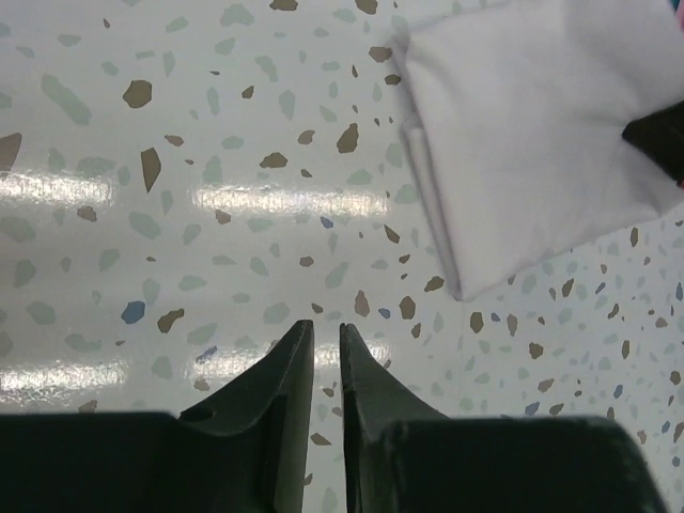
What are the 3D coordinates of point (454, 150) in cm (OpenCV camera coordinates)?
(8.3, -8.6, 32.4)

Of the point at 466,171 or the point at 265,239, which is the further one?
the point at 466,171

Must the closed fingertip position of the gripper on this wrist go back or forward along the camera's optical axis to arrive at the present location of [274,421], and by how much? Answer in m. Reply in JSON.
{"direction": "back", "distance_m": 0.080}

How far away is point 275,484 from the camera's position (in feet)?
0.224

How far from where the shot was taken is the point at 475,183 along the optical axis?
0.333m

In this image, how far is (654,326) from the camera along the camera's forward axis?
0.454 metres

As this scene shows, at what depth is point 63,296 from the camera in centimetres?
24.6

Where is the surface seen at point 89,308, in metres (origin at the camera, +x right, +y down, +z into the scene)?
(-0.158, 0.029, 0.251)

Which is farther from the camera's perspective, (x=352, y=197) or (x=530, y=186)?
(x=530, y=186)

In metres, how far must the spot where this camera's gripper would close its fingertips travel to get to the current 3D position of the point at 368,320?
0.177

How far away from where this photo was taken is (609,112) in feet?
1.120

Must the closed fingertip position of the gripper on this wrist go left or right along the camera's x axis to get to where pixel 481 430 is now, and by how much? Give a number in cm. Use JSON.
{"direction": "right", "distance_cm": 1.9}

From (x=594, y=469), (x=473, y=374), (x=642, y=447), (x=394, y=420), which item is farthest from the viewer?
(x=642, y=447)

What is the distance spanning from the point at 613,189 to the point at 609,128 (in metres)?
0.051

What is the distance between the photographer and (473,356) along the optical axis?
36.3 cm

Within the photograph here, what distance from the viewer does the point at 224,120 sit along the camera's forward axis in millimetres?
273

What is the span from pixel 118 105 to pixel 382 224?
0.192m

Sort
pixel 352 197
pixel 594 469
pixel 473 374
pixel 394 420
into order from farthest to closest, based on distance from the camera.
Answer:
pixel 473 374 > pixel 352 197 > pixel 394 420 > pixel 594 469

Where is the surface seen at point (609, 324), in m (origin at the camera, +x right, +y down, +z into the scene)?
(0.270, 0.067, 0.427)

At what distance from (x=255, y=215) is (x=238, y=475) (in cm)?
24.6

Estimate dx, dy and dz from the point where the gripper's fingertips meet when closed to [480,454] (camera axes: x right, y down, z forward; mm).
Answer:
(18, -10, -117)

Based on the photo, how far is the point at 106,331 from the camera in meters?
0.255

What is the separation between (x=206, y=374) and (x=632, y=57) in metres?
0.409

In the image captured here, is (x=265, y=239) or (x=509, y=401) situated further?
(x=509, y=401)

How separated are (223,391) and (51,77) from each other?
0.812ft

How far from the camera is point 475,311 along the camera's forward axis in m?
0.360

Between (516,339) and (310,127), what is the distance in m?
0.260
